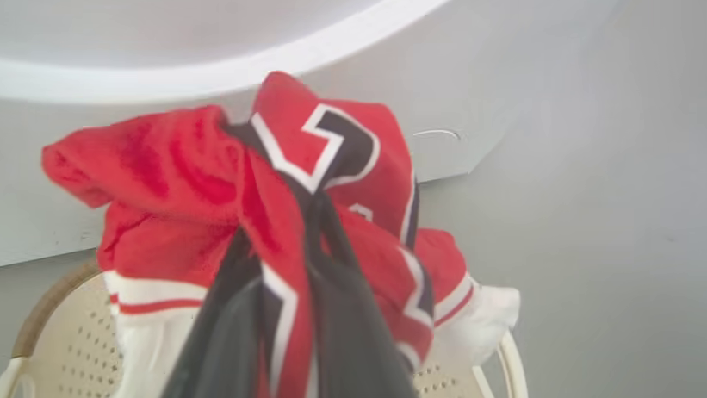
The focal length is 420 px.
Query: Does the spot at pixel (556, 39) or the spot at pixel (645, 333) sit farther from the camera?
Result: spot at pixel (645, 333)
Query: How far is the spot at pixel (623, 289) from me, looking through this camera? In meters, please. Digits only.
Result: 0.524
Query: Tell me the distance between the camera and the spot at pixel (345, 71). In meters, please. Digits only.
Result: 0.280
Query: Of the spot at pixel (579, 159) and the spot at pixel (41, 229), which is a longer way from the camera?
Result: spot at pixel (579, 159)
